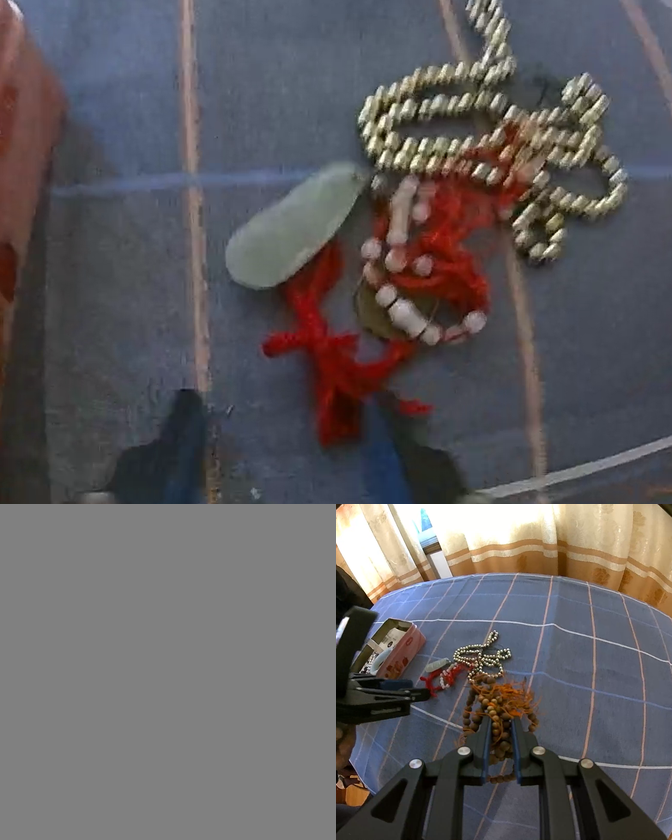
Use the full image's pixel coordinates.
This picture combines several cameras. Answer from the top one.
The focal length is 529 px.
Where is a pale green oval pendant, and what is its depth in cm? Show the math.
Position in the image: (295, 236)
Edges: (232, 279), (367, 170)
Apparent size = sqrt((367 - 232)**2 + (279 - 170)**2) = 174 px
Real size ~ 4.7 cm
Depth = focal length * real size / apparent size = 529 * 4.7 / 174 = 14.3 cm
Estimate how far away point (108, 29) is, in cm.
15.3
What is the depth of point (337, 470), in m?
0.127
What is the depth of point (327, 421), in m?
0.126
